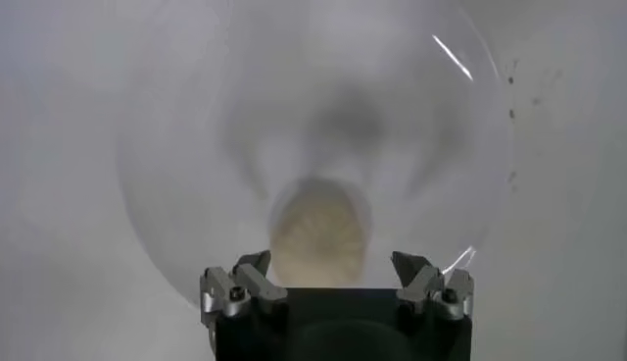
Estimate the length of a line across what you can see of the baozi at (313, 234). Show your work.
Real size ≈ 8.0 cm
Endpoints: (270, 234), (364, 234)
Apparent size = 364 − 270 = 94 px
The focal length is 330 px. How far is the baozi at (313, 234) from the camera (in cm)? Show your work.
Distance = focal length × real size ÷ apparent size = 330 × 8.0 ÷ 94 = 28.1 cm
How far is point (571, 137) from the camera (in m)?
0.294
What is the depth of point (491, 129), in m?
0.275
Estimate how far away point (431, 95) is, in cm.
27.5
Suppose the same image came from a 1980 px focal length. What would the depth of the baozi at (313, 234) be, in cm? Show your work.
Distance = focal length × real size ÷ apparent size = 1980 × 8.0 ÷ 94 = 168.5 cm
